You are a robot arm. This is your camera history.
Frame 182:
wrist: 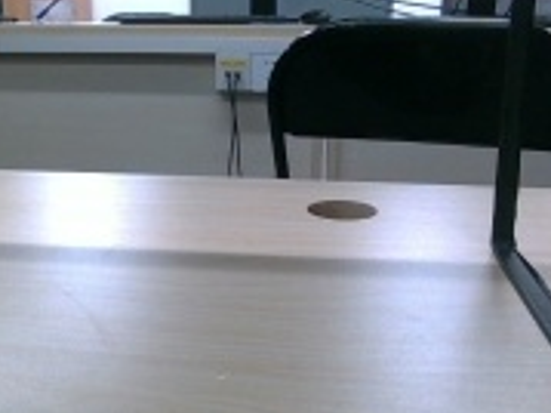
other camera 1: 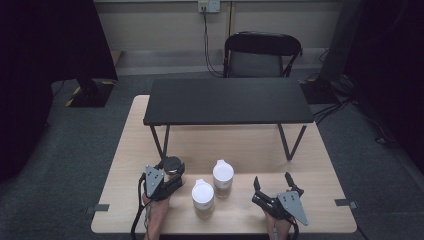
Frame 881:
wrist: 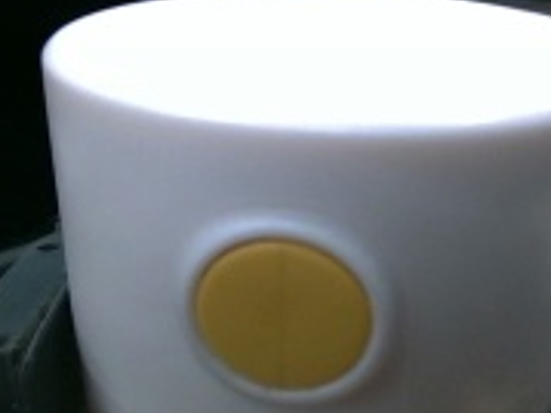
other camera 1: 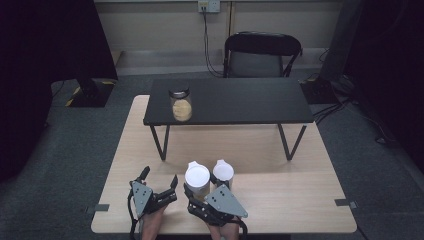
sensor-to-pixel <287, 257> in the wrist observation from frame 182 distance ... 39 cm
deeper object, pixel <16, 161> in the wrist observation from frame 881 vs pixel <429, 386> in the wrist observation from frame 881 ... pixel <16, 161> in the wrist observation from frame 881
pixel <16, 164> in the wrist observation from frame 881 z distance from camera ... 144 cm
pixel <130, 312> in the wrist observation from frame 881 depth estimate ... 6 cm
